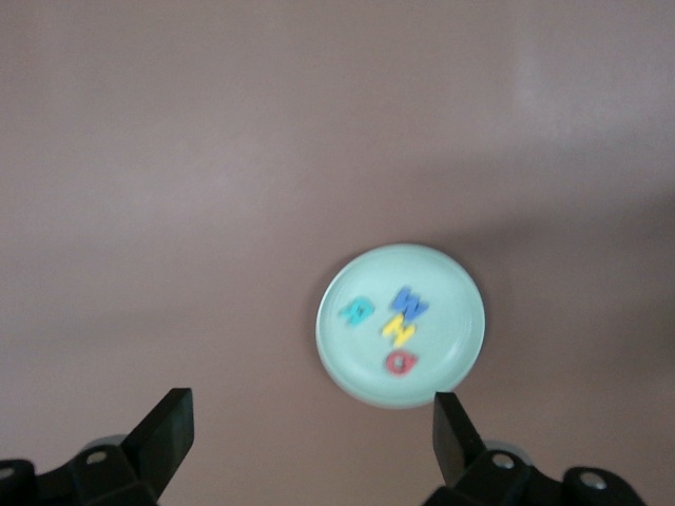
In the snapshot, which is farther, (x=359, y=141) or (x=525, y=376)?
(x=525, y=376)

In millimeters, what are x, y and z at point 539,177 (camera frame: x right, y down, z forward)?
(234, -94, 479)

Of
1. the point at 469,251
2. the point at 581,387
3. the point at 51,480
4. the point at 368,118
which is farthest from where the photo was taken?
the point at 581,387

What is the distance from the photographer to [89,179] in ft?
1.57

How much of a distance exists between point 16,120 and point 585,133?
25.85 inches

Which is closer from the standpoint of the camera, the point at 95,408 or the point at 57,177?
the point at 57,177

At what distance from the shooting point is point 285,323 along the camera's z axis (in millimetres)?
513

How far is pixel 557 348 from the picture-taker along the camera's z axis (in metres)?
0.52

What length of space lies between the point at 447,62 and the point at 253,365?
0.43 m

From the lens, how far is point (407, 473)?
0.55 meters

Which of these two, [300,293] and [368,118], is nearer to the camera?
[368,118]

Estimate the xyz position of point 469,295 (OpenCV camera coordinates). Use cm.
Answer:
(15.4, 4.5, 48.6)

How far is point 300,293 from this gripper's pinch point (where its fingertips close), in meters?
0.34

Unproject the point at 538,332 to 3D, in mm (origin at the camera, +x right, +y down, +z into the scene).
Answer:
(250, 95, 515)

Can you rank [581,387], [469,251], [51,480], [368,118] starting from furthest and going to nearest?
[581,387]
[469,251]
[368,118]
[51,480]

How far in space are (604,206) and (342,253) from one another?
31.9 cm

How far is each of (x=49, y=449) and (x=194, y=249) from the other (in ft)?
1.15

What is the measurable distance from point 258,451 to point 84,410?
236 mm

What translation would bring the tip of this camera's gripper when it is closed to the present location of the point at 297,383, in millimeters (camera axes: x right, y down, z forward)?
(-45, 100, 364)

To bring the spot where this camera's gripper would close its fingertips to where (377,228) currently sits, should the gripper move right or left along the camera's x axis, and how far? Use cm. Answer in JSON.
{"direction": "right", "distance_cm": 5.4}

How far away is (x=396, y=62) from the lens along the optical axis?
1.489 feet

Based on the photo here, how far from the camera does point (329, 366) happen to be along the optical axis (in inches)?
19.72

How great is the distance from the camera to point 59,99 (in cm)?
46.2

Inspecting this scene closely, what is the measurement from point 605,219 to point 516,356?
200mm

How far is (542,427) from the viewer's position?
0.54 meters

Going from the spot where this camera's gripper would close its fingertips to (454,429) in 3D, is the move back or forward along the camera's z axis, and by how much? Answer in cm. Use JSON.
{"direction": "back", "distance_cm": 4.0}

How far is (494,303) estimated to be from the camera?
508mm
